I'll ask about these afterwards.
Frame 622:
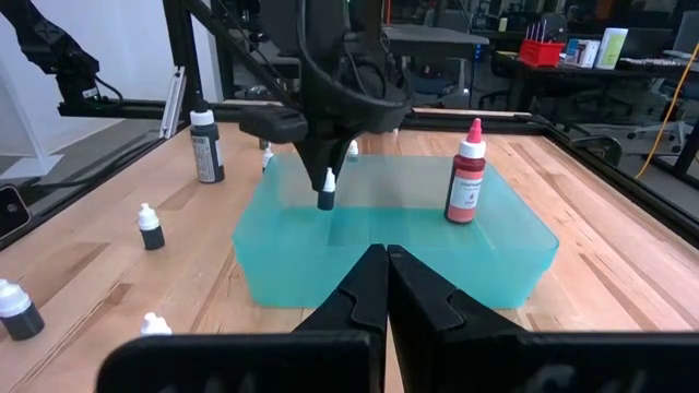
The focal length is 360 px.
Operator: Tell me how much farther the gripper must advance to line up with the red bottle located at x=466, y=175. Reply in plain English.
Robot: 27.4 centimeters.
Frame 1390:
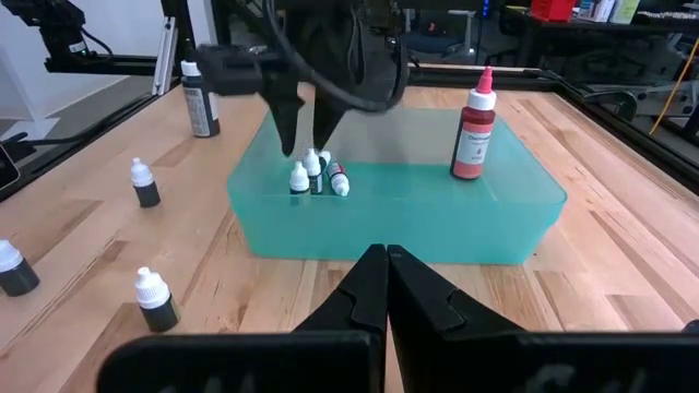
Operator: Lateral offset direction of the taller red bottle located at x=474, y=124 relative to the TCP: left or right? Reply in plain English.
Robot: Pretty sure it's right.
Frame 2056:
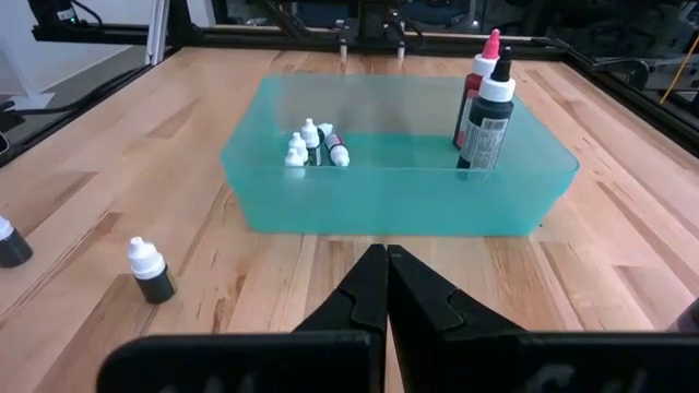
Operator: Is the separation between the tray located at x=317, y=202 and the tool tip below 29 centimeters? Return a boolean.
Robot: True
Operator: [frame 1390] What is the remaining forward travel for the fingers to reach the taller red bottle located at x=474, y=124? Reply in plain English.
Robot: Around 27.2 centimeters to go.
